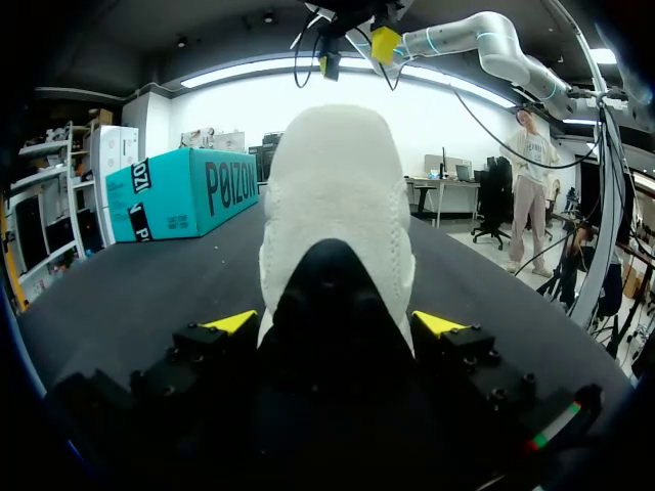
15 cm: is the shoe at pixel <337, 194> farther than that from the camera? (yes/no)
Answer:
No.
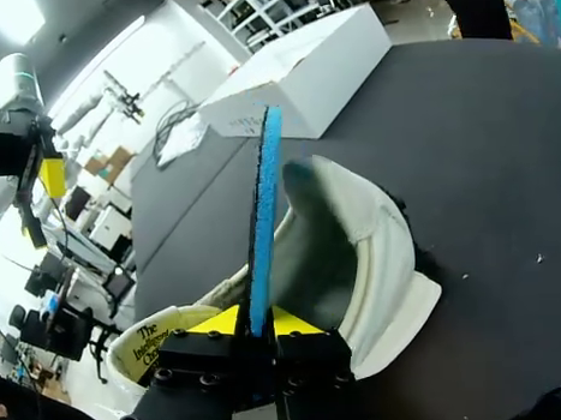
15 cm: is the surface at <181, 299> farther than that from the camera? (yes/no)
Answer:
Yes.
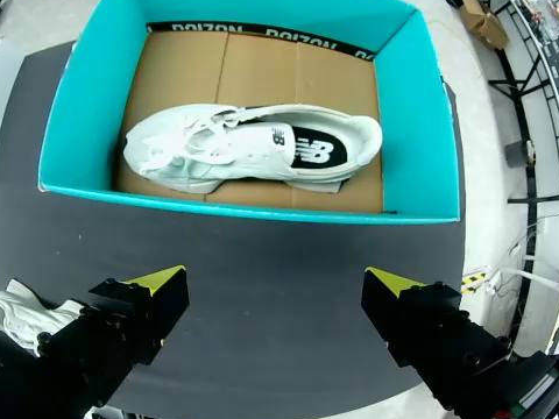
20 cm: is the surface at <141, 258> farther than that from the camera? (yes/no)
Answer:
Yes.
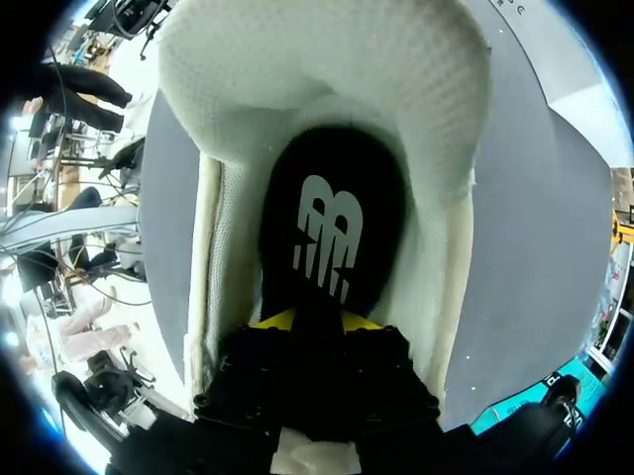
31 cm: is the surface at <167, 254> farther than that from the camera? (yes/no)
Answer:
No.
